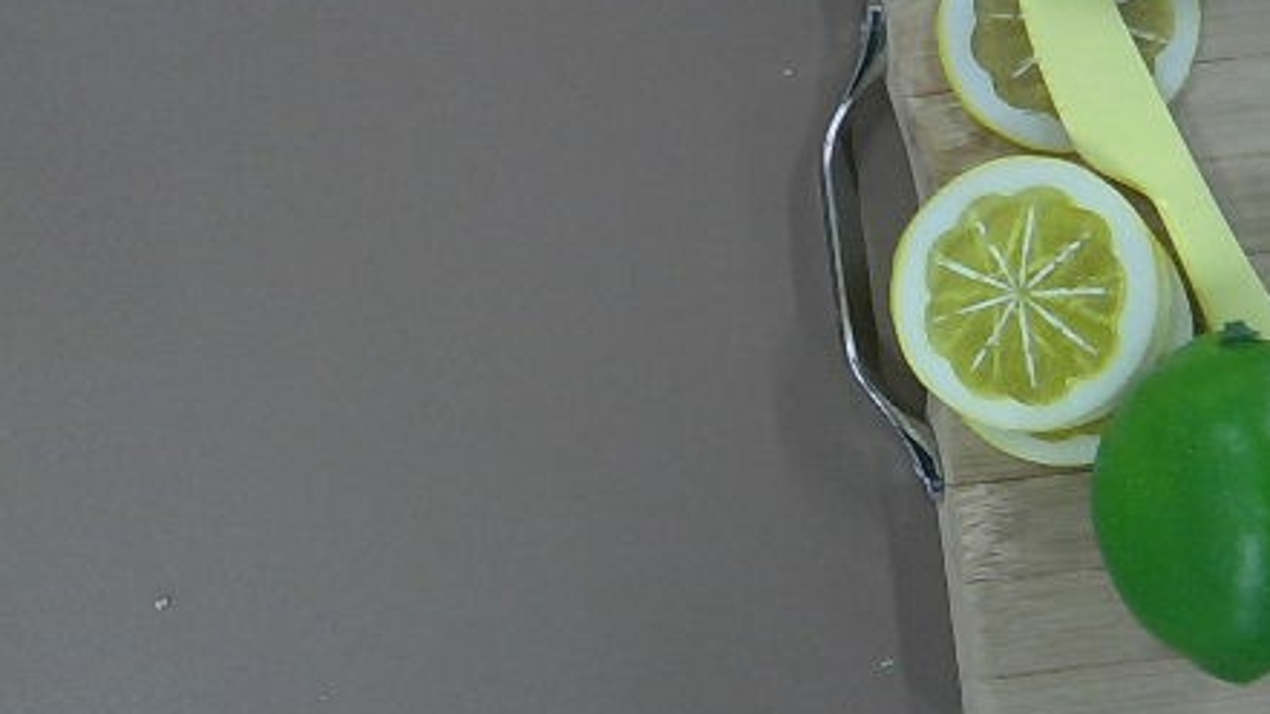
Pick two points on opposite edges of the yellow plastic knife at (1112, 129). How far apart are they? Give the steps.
Physical span ≈ 2.2 cm
Edges: (1074, 149), (1164, 103)
Apparent span = √((1164 − 1074)² + (149 − 103)²) = 101 px
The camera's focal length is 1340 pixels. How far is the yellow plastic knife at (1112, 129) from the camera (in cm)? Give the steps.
Distance from the camera = focal length × physical span ÷ apparent span = 1340 × 2.2 ÷ 101 = 29.2 cm
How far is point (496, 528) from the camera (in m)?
0.317
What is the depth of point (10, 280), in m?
0.320
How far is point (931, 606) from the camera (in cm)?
31.5
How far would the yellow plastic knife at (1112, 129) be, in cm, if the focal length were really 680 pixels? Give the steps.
Distance from the camera = focal length × physical span ÷ apparent span = 680 × 2.2 ÷ 101 = 14.8 cm
